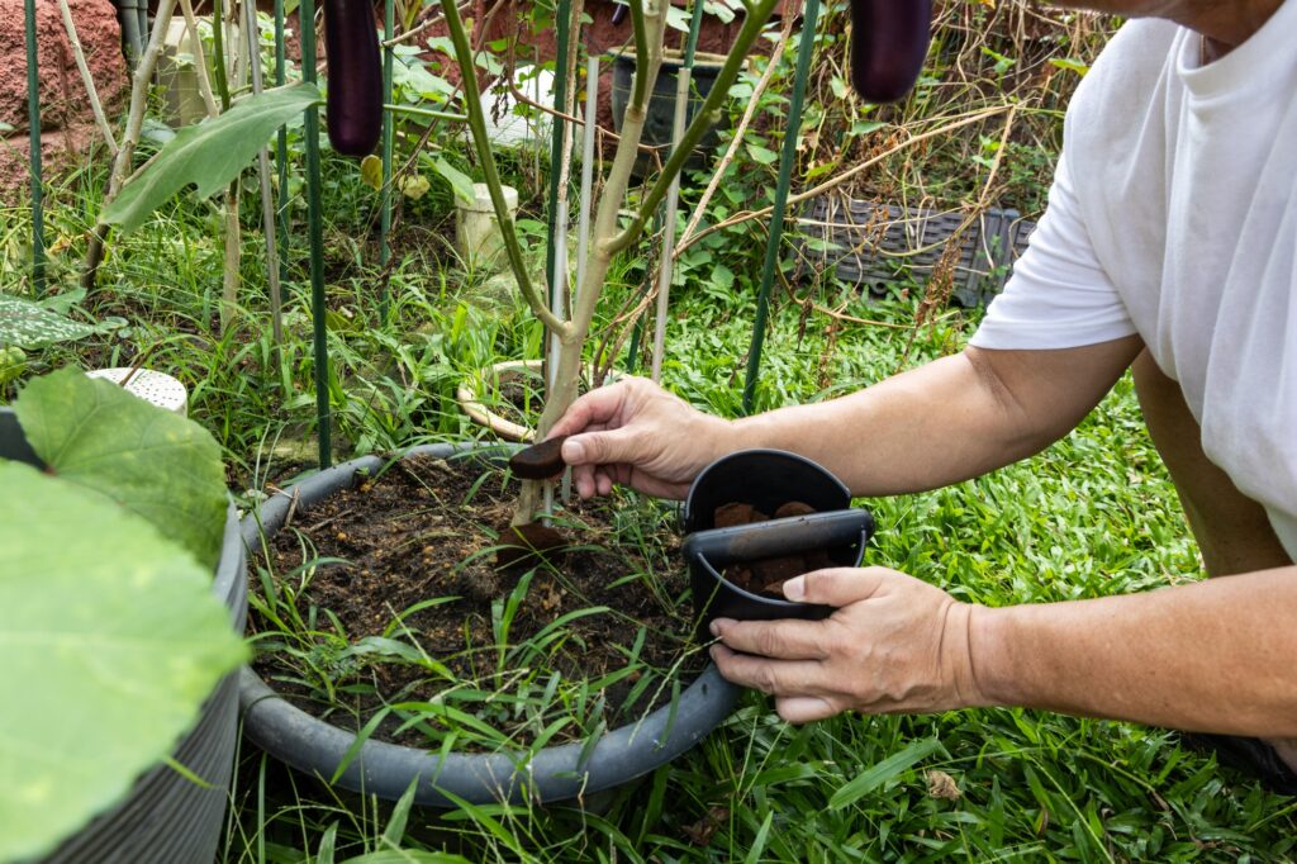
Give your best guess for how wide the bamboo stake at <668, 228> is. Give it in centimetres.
About 0.9 centimetres

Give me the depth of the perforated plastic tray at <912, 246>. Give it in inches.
About 103.0 inches

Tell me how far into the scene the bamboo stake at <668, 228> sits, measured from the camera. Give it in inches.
About 54.9 inches

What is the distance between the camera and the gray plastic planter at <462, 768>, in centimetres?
About 112.1 centimetres

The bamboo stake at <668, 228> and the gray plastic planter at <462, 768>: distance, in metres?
About 0.534 metres

